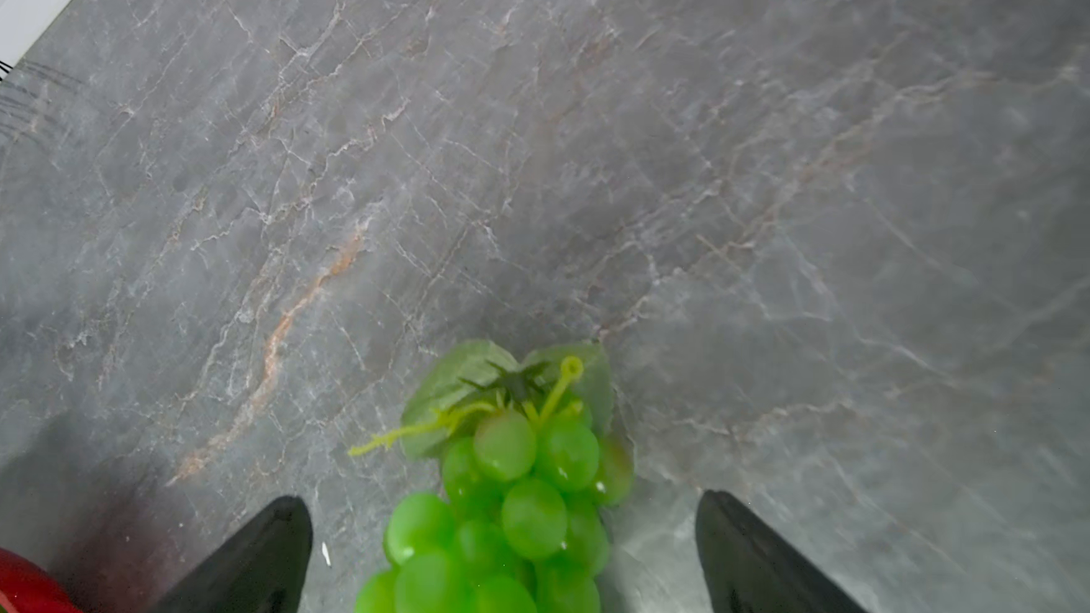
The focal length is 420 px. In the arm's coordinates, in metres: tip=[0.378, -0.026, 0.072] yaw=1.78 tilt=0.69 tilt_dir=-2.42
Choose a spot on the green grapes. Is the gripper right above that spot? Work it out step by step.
Green grapes: at (491, 589)
Going straight down, the gripper lands at: (518, 490)
Gap right in the picture ≈ -0.003 m
Gap up in the picture ≈ -0.018 m
Picture right, in the arm's axes = (cos(yaw), sin(yaw)) = (cos(1.78), sin(1.78)) = (-0.208, 0.978)
Picture up, in the arm's axes = (-sin(yaw), cos(yaw)) = (-0.978, -0.208)
Move = gap right × picture right + gap up × picture up = -0.003 × (-0.208, 0.978) + (-0.018) × (-0.978, -0.208) = (0.018, 0.001) m
Target = tip + move = (0.378, -0.026) + (0.018, 0.001) = (0.396, -0.025) m
Length of the move = √(0.018² + 0.001²) = 0.018 m
Lined up (within 0.02 m)? 0.018 < 0.02, so yes
